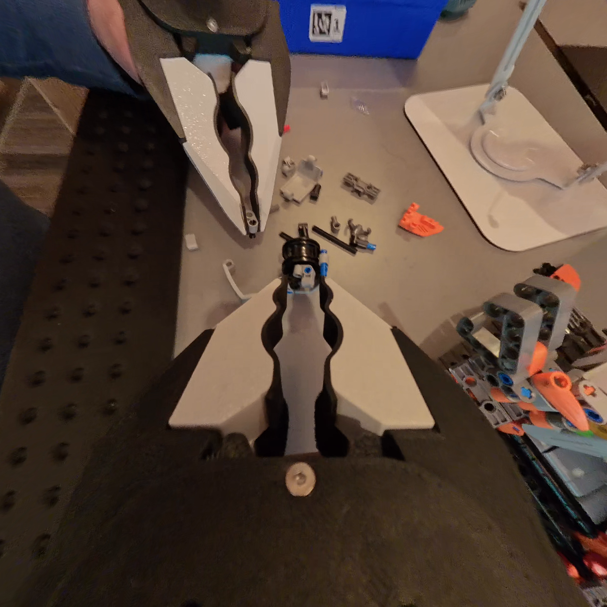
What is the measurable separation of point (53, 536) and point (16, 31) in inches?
13.32

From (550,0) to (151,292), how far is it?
0.764 metres

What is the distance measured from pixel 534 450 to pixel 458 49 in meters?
0.496

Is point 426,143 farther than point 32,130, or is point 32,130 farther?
point 32,130

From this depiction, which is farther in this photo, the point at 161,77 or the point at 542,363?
the point at 161,77

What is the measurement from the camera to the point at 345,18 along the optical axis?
29.7 cm

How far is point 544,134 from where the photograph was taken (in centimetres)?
29.9

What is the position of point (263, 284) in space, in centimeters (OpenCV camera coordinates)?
(-3.4, -1.6, 21.5)

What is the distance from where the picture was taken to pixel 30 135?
1578mm

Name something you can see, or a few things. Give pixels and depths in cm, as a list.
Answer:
- black perforated board (98, 262): 18.8 cm
- connector (252, 224): 19.0 cm
- black axle (333, 239): 23.1 cm
- orange panel (420, 224): 24.6 cm
- hub (300, 259): 17.6 cm
- blue bin (377, 33): 31.1 cm

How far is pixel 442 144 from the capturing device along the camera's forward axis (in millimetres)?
285

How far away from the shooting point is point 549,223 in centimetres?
25.5

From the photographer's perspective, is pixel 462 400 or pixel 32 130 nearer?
pixel 462 400

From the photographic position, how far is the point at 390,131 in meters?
0.291

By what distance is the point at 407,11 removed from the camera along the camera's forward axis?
0.959 ft

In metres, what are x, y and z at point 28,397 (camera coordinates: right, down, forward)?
(-0.167, 0.057, 0.155)

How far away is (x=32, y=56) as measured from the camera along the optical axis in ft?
0.666

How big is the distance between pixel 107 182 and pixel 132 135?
2.25 inches
